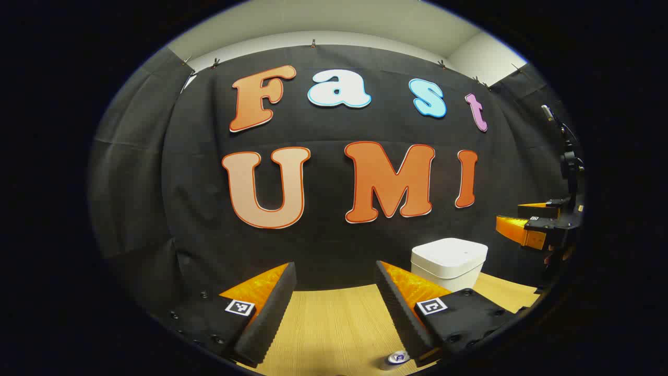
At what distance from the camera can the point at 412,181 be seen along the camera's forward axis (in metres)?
0.539

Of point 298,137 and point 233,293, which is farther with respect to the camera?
point 298,137

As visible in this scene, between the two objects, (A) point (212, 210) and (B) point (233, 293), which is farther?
(A) point (212, 210)

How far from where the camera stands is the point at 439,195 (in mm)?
558

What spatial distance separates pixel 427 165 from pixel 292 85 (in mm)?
604

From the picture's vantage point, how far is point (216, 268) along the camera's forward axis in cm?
47.5

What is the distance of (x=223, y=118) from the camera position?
0.493m

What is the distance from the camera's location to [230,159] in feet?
1.657

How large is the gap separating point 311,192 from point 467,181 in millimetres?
676

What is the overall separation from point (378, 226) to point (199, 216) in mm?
660

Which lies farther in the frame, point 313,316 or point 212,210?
point 212,210

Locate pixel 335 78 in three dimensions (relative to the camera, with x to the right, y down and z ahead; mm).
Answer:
(6, -484, 494)

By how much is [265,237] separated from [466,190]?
85.4cm

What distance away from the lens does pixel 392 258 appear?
569 mm

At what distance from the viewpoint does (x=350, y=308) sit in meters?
0.444

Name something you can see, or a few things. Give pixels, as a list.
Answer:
- pop can (397,358)
- wooden table (334,324)

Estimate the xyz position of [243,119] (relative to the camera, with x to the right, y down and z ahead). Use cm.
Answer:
(-33.5, -30.3, 49.6)

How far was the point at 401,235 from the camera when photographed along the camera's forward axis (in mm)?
559
